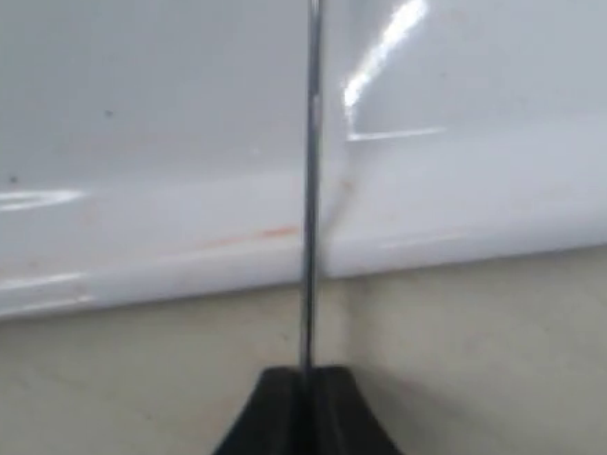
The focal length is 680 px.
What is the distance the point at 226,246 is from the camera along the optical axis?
0.10 metres

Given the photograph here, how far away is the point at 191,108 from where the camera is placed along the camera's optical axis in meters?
0.10

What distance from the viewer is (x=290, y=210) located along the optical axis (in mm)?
105

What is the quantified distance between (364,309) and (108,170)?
0.157 ft

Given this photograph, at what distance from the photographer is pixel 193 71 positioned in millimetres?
104

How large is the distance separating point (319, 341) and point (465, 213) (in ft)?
0.11

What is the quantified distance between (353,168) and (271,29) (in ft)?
0.08

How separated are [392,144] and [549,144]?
2.4 centimetres

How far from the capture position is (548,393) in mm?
121

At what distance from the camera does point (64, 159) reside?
10.6 cm

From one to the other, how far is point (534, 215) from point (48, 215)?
0.07 m

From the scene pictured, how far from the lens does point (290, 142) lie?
107 mm

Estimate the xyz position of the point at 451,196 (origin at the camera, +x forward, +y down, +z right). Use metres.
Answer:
(0.104, -0.005, 0.023)

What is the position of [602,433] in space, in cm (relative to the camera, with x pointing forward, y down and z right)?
(12.3, 3.7, 5.4)

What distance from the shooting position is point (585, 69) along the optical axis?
10.6 cm

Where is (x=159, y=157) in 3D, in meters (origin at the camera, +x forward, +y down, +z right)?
(0.107, -0.011, -0.023)

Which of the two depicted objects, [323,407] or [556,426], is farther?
[556,426]

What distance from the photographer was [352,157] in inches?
4.21

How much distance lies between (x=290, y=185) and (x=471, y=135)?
29 millimetres
